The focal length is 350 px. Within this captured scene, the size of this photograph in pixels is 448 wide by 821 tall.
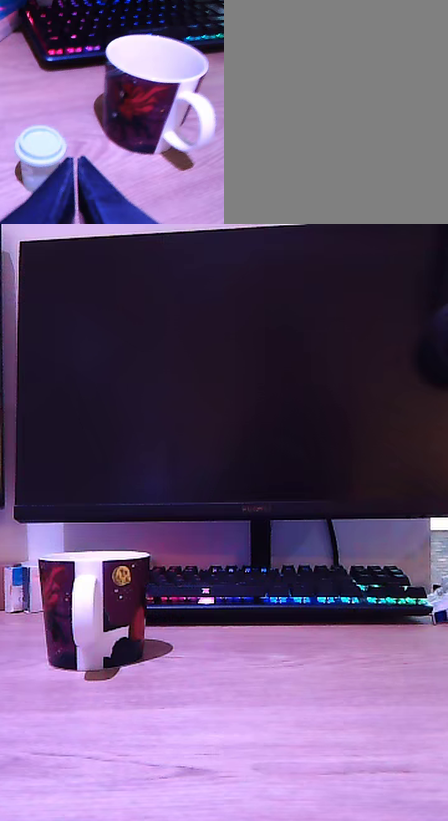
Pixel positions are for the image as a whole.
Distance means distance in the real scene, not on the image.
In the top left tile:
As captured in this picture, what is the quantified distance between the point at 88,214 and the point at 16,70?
282mm

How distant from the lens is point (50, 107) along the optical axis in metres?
0.318

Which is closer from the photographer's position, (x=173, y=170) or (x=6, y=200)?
(x=6, y=200)

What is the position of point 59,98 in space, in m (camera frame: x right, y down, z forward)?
(-0.048, -0.012, 0.329)

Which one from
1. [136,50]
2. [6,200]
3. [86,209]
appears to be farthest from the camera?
[136,50]

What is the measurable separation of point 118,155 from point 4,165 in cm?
8.9

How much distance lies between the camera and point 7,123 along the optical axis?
11.47 inches

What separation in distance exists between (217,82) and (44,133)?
0.229m

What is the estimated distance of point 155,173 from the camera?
278mm

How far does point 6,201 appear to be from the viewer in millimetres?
233

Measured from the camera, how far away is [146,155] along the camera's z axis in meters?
0.292

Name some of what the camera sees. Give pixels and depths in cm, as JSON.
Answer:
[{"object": "mug", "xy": [152, 92], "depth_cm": 26.3}, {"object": "capsule", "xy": [39, 154], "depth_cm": 22.0}]

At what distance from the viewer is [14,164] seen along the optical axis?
0.849 ft

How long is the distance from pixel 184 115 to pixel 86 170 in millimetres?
189

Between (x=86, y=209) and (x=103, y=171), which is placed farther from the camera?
(x=103, y=171)

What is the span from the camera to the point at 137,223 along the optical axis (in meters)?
0.085

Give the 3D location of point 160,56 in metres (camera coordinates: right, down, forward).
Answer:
(0.044, -0.050, 0.329)

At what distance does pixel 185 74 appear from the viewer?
0.313 metres
